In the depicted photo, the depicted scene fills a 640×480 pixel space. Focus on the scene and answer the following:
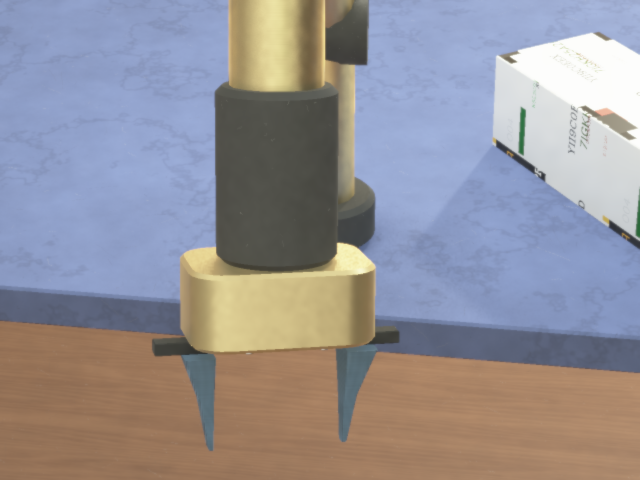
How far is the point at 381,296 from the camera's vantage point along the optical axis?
1.353 m

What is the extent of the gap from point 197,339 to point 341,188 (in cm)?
55.0

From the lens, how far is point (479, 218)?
1452 millimetres

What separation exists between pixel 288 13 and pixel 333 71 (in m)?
0.515

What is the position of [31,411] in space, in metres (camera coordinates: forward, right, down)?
(2.486, -0.373, 0.222)

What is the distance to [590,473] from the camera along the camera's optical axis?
7.754ft

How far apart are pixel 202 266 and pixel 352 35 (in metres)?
0.493

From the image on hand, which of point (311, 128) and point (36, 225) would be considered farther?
point (36, 225)

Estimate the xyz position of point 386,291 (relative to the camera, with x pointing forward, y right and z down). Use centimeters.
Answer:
(135.9, 4.7, 3.6)

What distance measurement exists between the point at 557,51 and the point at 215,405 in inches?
42.73

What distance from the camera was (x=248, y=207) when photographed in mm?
846

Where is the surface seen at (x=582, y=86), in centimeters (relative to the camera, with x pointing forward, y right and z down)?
(146.9, 20.0, -11.7)

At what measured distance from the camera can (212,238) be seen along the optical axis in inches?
56.18

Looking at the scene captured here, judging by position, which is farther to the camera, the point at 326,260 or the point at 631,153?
the point at 631,153

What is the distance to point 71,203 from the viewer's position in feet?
4.842

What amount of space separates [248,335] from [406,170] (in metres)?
0.685

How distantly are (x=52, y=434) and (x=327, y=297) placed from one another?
1.638m

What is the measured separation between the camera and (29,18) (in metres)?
1.794

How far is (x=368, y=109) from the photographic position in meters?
1.619

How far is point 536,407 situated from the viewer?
8.165ft
